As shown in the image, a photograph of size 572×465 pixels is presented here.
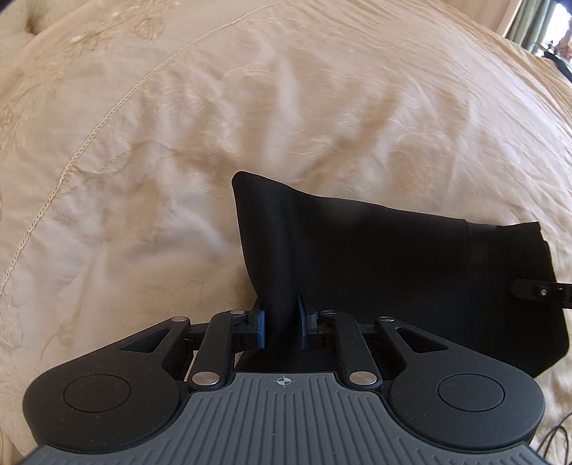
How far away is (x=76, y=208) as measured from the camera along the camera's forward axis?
16.5 cm

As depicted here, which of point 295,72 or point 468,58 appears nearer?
point 295,72

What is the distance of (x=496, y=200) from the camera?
8.55 inches

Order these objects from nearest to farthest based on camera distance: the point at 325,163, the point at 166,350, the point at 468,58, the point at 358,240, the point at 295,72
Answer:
the point at 166,350 < the point at 358,240 < the point at 325,163 < the point at 295,72 < the point at 468,58

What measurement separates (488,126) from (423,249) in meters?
0.268

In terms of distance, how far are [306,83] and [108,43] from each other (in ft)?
0.757

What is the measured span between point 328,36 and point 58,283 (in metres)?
0.437

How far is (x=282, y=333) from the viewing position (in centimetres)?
13.7

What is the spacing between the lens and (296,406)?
0.170ft

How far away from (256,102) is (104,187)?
0.157 metres

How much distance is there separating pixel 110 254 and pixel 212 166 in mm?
107

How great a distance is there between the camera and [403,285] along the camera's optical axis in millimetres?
161

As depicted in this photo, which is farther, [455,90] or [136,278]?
[455,90]

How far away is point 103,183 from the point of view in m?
0.177

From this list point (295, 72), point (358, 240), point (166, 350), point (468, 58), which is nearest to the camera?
point (166, 350)

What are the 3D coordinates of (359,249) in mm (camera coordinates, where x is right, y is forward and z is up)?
(48, 165, -7)

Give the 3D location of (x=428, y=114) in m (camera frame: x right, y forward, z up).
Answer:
(0.170, 0.254, 0.146)

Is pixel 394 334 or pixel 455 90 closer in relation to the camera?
pixel 394 334

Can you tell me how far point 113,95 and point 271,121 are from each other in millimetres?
154

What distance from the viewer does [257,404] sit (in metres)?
0.052

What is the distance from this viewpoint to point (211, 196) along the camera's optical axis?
19.8 centimetres

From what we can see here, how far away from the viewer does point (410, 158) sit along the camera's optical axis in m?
0.228

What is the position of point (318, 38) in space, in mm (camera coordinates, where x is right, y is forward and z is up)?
(48, 293, 281)
